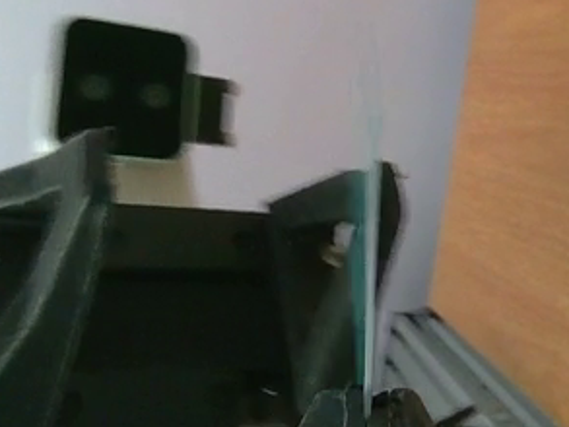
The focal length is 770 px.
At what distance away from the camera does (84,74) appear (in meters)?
0.227

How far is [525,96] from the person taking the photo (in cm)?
48.6

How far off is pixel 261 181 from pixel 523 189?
0.265m

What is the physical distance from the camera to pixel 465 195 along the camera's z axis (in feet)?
1.900

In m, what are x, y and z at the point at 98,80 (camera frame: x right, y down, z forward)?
(-0.054, -0.039, 0.229)

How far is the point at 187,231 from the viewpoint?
0.675 feet

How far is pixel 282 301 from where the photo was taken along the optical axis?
0.679ft

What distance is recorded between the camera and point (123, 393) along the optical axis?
190 millimetres

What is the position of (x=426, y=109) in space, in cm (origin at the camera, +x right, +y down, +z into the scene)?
(12.9, -9.4, 68.0)

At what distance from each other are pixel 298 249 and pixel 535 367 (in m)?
0.284

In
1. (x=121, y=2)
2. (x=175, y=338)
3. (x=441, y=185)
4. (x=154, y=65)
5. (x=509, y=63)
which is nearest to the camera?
(x=175, y=338)

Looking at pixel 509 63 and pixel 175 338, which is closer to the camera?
pixel 175 338

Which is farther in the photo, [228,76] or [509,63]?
[228,76]

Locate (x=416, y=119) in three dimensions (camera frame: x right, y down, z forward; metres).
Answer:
(0.120, -0.085, 0.681)

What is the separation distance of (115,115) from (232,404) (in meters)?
0.091

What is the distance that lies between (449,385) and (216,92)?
0.375 m

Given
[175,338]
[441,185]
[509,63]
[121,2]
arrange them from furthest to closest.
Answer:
[441,185], [121,2], [509,63], [175,338]

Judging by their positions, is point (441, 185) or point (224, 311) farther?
point (441, 185)

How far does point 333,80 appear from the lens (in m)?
0.667

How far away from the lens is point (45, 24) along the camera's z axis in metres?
0.633

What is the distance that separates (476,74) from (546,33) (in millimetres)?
117

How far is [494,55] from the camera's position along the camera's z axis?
547 millimetres
